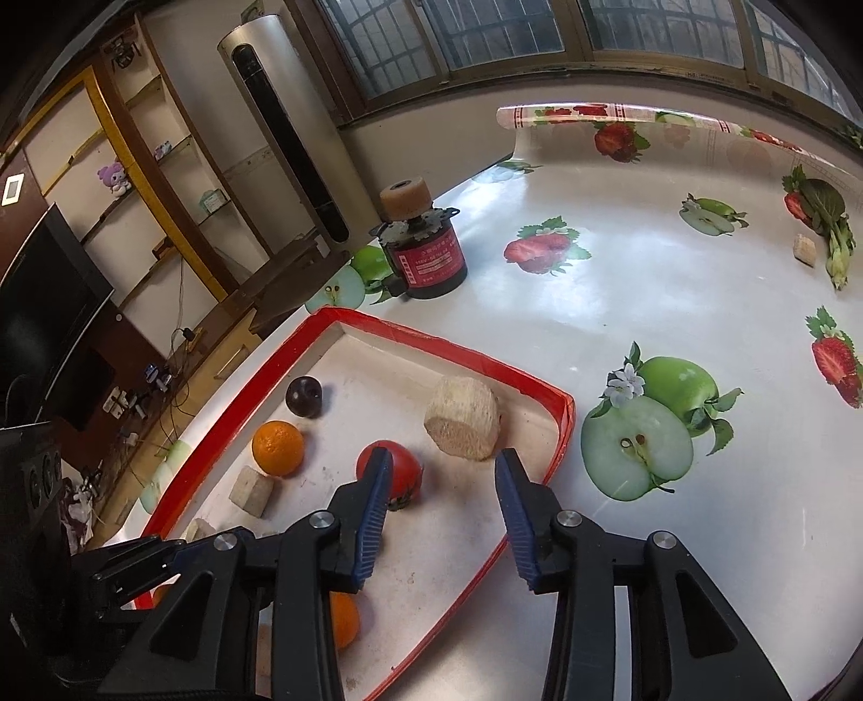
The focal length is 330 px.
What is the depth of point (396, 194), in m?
0.20
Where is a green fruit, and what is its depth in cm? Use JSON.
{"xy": [636, 446], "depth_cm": 13.8}
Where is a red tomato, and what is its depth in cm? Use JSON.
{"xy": [405, 468], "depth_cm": 14.4}
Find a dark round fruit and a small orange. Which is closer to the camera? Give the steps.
Dark round fruit: pixel (303, 398), depth ≈ 20.4 cm
Small orange: pixel (276, 444), depth ≈ 17.7 cm
Depths: 17.7 < 20.4
Closer: small orange
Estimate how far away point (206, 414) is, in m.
0.23
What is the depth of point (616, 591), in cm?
10.2
